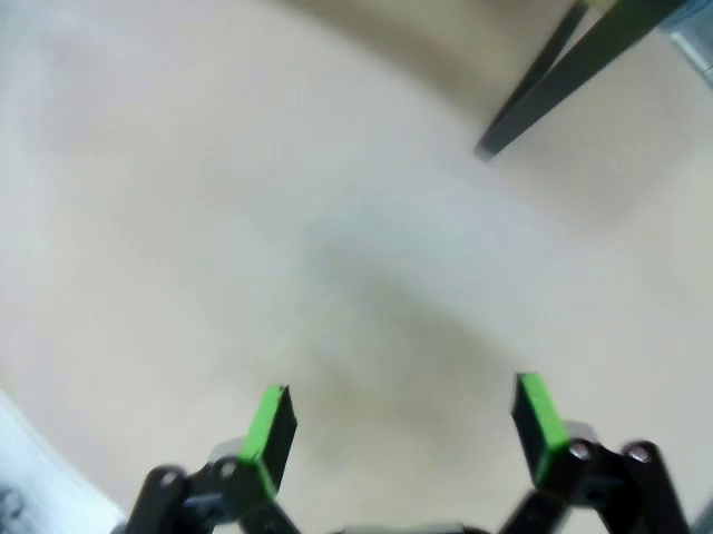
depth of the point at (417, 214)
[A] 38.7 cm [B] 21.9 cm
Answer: [B]
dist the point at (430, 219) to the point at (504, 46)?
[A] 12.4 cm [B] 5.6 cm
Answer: [A]
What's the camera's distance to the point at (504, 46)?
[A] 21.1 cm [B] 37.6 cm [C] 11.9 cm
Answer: [A]
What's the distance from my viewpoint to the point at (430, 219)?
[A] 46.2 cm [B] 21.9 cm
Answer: [B]
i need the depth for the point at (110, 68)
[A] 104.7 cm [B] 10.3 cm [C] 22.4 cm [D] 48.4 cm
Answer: [C]
